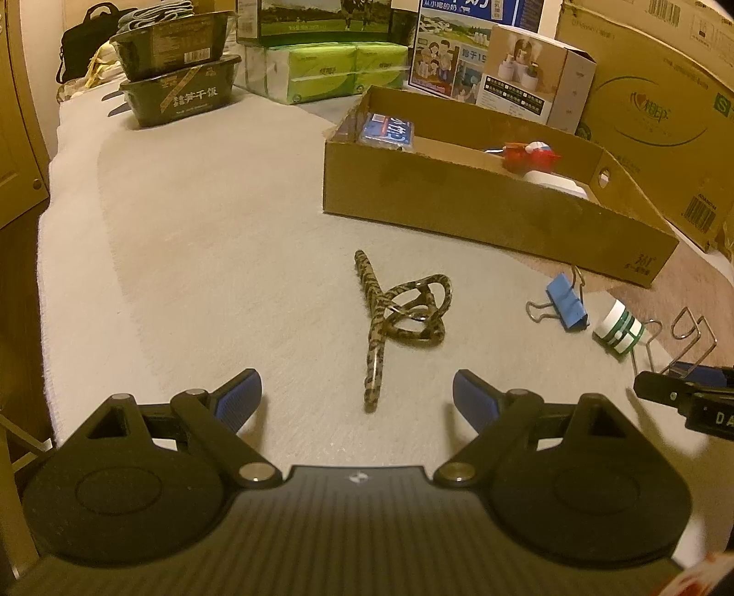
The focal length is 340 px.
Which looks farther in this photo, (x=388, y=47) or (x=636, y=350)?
(x=388, y=47)

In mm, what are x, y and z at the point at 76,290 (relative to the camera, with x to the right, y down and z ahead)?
(-221, 0, 200)

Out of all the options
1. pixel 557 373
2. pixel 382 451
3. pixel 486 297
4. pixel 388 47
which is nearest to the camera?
pixel 382 451

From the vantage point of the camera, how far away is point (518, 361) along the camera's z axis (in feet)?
0.642

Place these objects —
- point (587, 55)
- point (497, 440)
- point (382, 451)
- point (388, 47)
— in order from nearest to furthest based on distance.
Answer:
point (497, 440) → point (382, 451) → point (587, 55) → point (388, 47)

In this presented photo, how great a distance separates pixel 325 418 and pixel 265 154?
0.977 ft

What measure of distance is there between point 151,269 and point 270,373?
0.129 m

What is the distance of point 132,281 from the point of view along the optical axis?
0.211 meters

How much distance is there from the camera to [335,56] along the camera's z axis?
45.8cm

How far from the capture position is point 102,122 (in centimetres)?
46.0

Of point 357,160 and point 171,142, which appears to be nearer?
point 357,160

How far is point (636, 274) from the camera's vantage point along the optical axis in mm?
251

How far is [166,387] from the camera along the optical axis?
0.535 ft

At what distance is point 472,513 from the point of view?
0.157 ft

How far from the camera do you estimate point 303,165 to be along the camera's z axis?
335mm

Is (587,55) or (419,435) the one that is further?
(587,55)

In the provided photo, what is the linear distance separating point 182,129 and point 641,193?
59.5 cm

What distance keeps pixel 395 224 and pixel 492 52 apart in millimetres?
374

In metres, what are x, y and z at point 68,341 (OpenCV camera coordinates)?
(-0.200, 0.035, 0.171)

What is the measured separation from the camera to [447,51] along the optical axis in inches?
20.51

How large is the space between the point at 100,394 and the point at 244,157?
28.4cm

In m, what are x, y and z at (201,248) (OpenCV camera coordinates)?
(-0.119, -0.032, 0.239)

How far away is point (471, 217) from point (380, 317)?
128 millimetres
